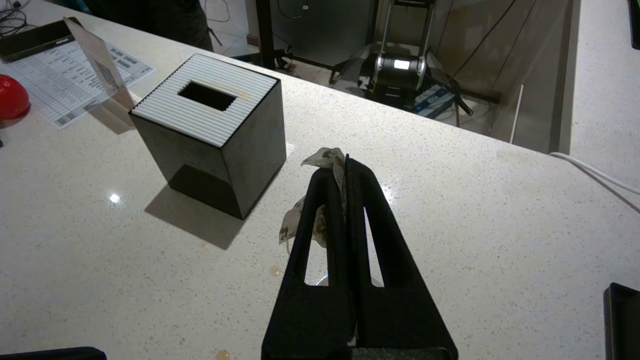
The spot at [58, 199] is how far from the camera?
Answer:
21 inches
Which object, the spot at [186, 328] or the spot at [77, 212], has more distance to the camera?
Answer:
the spot at [77, 212]
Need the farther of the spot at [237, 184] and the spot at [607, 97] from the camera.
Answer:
the spot at [607, 97]
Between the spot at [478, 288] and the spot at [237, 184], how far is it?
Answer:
13 inches
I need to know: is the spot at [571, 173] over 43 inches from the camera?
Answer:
nope
